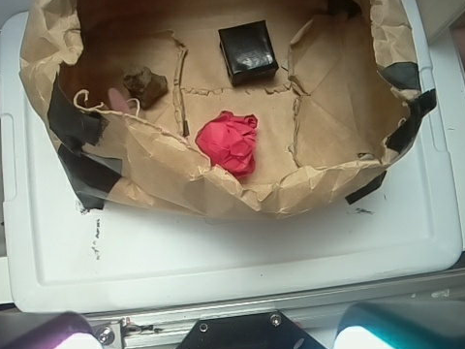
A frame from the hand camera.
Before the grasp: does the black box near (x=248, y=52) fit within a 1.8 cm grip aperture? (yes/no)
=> no
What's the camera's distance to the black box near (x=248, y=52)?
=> 26.9 cm
